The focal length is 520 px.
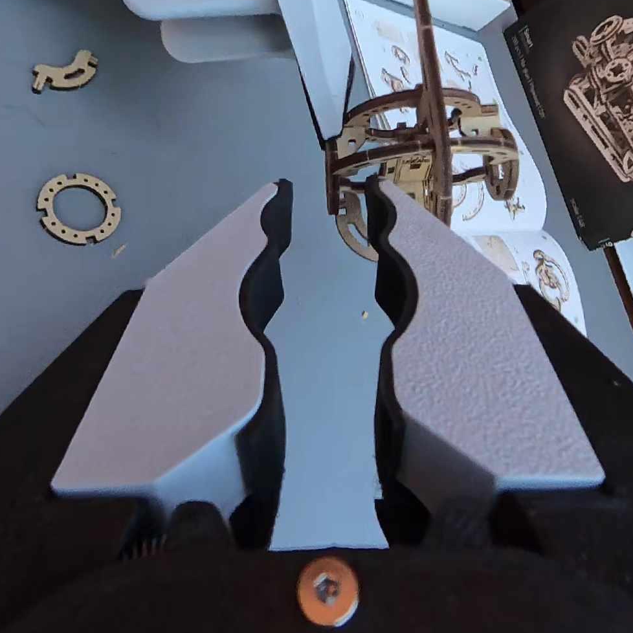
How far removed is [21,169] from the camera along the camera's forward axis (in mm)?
170

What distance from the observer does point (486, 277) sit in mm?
96

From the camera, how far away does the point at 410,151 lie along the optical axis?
0.401ft

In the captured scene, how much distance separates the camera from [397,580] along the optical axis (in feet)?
0.184

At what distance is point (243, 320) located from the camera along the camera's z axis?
8.9 centimetres

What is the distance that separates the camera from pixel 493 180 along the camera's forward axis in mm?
139

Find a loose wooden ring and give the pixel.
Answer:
(79,208)

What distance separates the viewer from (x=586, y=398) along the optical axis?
2.97 inches

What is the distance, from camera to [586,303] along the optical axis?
0.370m

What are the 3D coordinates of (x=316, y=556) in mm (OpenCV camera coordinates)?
(0, 23, 58)
